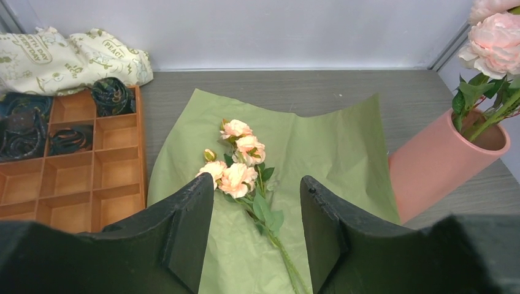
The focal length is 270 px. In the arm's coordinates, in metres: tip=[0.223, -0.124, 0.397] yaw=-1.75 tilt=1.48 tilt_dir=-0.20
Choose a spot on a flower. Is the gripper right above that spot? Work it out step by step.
Flower: pixel (490, 54)
Going straight down, the gripper lands at: (225, 282)
Error right in the picture ~ 0.258 m
Error up in the picture ~ 0.176 m
Picture right, in the arm's axes = (cos(yaw), sin(yaw)) = (cos(-1.75), sin(-1.75)) = (-0.178, -0.984)
Picture up, in the arm's axes = (-sin(yaw), cos(yaw)) = (0.984, -0.178)
Move = error right * picture right + error up * picture up = 0.258 * (-0.178, -0.984) + 0.176 * (0.984, -0.178) = (0.127, -0.285) m
Target = tip + move = (0.223, -0.124) + (0.127, -0.285) = (0.350, -0.409) m
Length of the move = sqrt(0.127**2 + (-0.285)**2) = 0.312 m
Lined up (within 0.02 m)? 0.312 >= 0.02, so no
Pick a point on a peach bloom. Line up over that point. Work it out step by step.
Peach bloom: pixel (481, 12)
Going straight down, the gripper lands at: (225, 282)
Error right in the picture ~ 0.273 m
Error up in the picture ~ 0.245 m
Picture right, in the arm's axes = (cos(yaw), sin(yaw)) = (cos(-1.75), sin(-1.75)) = (-0.178, -0.984)
Picture up, in the arm's axes = (-sin(yaw), cos(yaw)) = (0.984, -0.178)
Move = error right * picture right + error up * picture up = 0.273 * (-0.178, -0.984) + 0.245 * (0.984, -0.178) = (0.192, -0.312) m
Target = tip + move = (0.223, -0.124) + (0.192, -0.312) = (0.415, -0.436) m
Length of the move = sqrt(0.192**2 + (-0.312)**2) = 0.366 m
Lined up before the move (within 0.02 m)? 0.366 >= 0.02, so no
